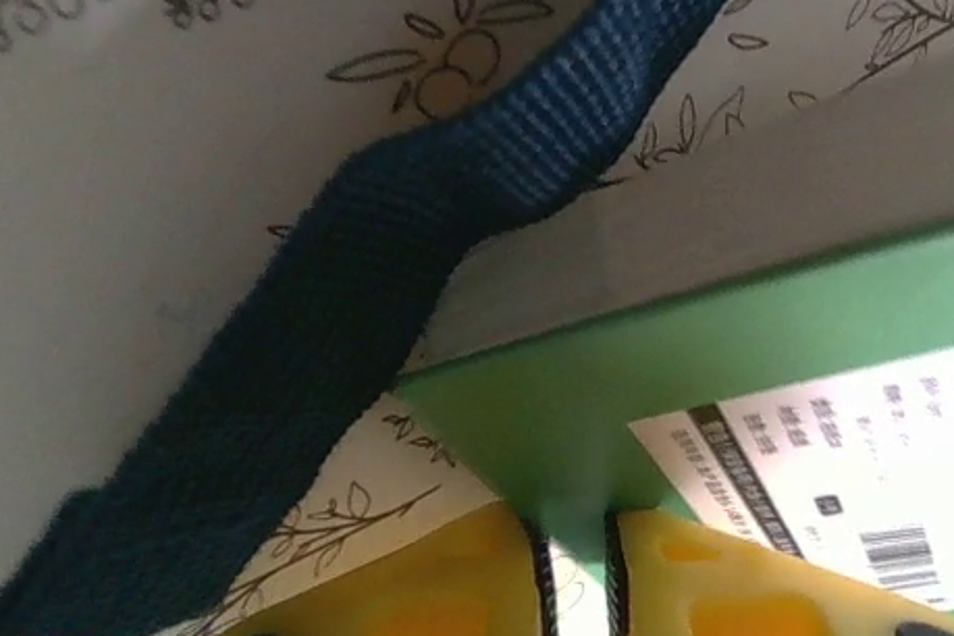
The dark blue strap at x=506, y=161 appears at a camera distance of seven centimetres.
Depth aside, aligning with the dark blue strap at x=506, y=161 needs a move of one centimetre to the left and five centimetres up.
